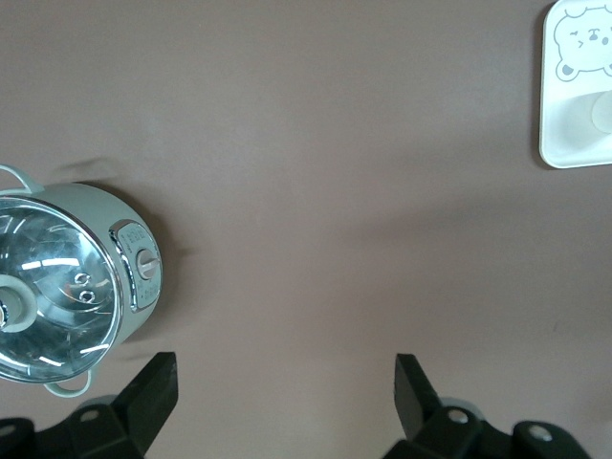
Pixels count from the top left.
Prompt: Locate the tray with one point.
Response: (574, 154)

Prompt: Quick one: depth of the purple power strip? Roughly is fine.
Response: Purple power strip not visible

